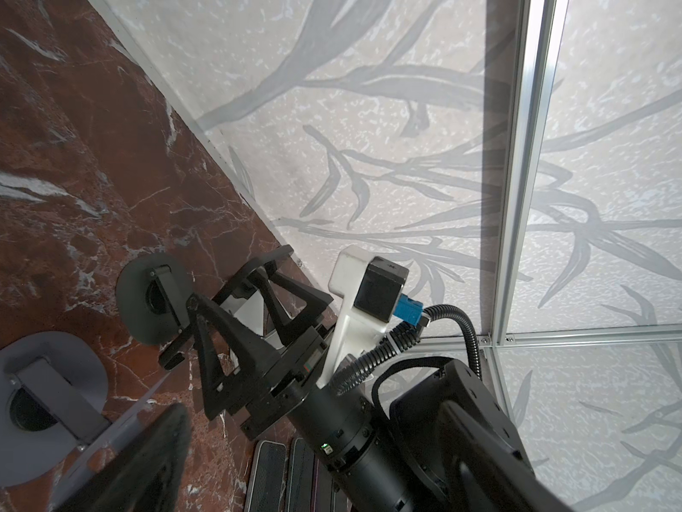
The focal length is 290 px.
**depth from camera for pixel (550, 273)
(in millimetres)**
645 millimetres.

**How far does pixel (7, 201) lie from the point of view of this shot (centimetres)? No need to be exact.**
18 centimetres.

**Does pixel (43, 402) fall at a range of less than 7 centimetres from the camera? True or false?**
False.

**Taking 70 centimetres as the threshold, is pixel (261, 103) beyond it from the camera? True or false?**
False.

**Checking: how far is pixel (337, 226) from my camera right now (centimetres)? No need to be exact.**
56 centimetres.

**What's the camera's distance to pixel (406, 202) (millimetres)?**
507 millimetres.

